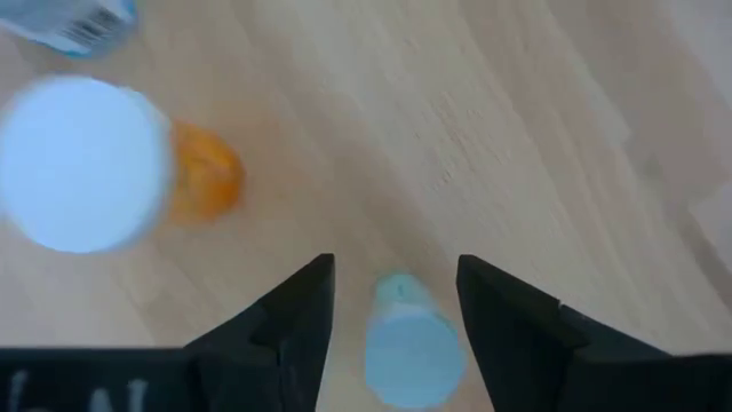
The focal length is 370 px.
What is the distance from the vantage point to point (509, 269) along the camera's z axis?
156mm

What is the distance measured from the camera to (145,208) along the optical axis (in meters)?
0.09

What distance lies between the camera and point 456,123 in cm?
15.5

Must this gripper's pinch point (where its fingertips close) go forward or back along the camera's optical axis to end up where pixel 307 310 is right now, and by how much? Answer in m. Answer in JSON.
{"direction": "back", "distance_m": 0.037}

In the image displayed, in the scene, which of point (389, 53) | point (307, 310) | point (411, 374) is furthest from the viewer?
point (389, 53)

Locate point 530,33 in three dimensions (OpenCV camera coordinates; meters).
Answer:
(0.069, -0.071, 0.153)

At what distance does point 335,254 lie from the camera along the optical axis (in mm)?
158

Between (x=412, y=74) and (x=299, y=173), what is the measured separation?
63 millimetres

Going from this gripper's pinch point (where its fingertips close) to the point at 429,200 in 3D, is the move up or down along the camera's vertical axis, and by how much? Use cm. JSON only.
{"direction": "up", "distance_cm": 2.0}

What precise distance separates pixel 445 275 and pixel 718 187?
13.0 cm

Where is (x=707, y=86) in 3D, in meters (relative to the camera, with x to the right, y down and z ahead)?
(0.150, -0.052, 0.161)

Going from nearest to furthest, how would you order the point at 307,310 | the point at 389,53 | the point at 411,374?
the point at 307,310 < the point at 411,374 < the point at 389,53

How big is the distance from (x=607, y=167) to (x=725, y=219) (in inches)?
2.59

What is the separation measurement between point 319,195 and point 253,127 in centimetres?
4.0

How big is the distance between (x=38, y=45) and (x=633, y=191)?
0.26m

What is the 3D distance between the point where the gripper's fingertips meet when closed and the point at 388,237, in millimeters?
48

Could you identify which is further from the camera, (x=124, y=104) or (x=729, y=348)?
(x=729, y=348)

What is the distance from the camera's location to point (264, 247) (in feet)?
0.52

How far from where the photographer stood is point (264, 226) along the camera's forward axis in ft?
0.52

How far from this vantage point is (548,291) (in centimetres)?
15.6

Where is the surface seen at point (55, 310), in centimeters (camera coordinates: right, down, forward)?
(-16.4, 5.7, 19.6)

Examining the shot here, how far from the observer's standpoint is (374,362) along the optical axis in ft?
0.31

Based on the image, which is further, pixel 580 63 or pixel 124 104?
pixel 580 63

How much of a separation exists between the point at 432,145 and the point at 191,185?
0.09 m

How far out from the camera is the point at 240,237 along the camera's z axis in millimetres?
159

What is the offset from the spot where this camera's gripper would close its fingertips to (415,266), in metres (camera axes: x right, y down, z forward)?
(0.011, 0.008, 0.048)

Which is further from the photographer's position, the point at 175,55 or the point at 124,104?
the point at 175,55
